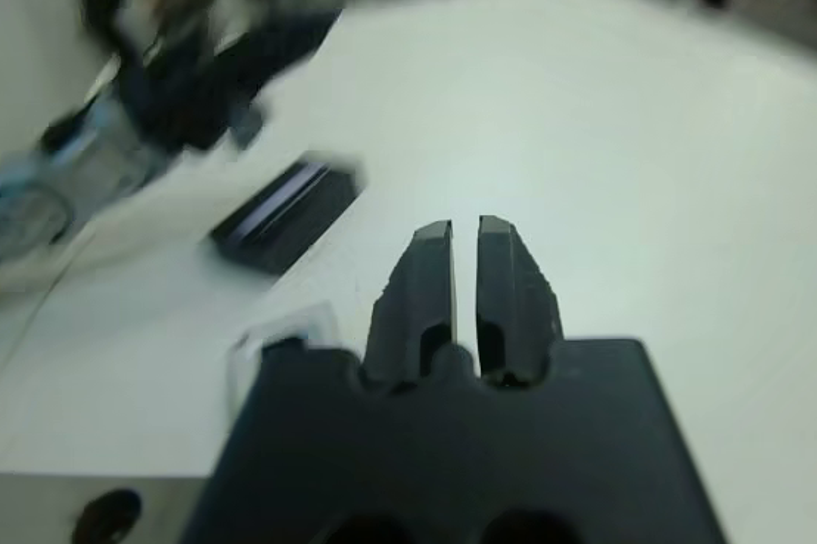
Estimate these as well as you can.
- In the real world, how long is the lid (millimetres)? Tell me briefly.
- 116 millimeters.
